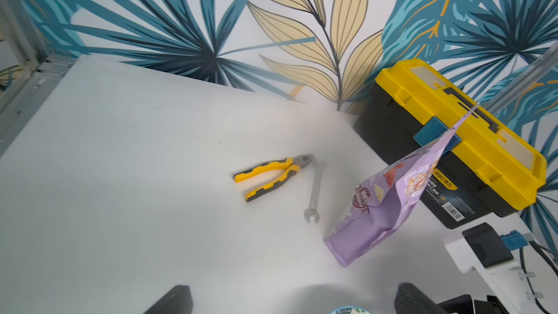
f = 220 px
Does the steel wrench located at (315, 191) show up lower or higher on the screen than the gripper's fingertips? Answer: higher
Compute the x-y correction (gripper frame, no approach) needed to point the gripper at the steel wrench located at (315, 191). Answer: right by 4.3 centimeters and down by 13.4 centimeters
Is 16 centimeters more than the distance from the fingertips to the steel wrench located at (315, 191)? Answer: no
